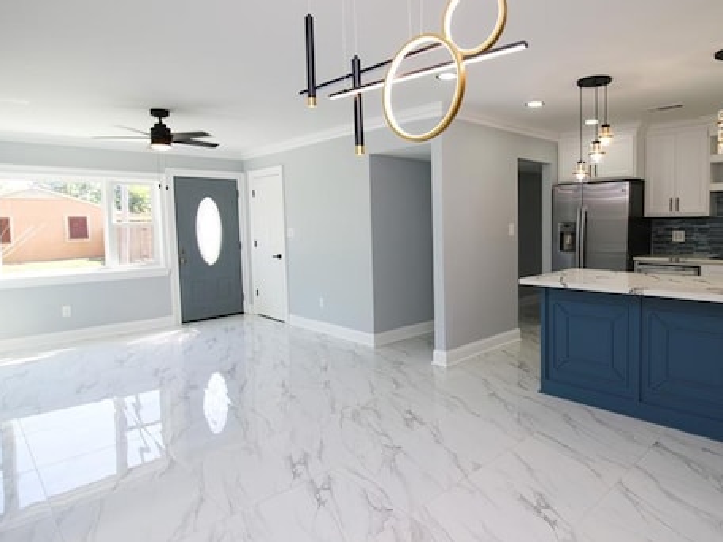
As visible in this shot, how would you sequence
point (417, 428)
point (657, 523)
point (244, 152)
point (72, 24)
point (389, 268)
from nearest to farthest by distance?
point (657, 523)
point (72, 24)
point (417, 428)
point (389, 268)
point (244, 152)

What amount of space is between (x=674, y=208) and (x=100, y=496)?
19.2ft

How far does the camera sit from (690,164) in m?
5.04

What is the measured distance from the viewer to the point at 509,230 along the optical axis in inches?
203

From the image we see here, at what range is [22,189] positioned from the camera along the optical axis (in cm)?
604

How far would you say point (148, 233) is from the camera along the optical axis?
6.91 meters

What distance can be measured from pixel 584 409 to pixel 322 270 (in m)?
3.50

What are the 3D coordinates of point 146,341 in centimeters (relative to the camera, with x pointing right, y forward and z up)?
(-257, 611, -85)

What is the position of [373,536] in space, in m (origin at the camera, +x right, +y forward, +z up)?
(0.06, 2.20, -1.19)

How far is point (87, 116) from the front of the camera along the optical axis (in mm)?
4894

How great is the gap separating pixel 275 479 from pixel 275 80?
9.02 feet

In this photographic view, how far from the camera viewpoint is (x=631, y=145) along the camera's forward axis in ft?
17.0

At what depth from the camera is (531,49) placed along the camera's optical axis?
2.95 meters

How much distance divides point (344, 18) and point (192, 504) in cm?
264

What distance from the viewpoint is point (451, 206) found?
14.7ft

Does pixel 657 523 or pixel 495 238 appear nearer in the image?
pixel 657 523

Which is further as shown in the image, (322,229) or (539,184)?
(539,184)

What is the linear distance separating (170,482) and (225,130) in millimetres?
3996

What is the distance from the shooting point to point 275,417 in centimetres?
360

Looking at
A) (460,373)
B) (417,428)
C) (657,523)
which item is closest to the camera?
(657,523)

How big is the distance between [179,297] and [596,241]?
5.56 m

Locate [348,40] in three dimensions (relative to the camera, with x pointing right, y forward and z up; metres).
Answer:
(-0.07, 2.83, 1.36)

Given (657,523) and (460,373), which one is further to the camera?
(460,373)
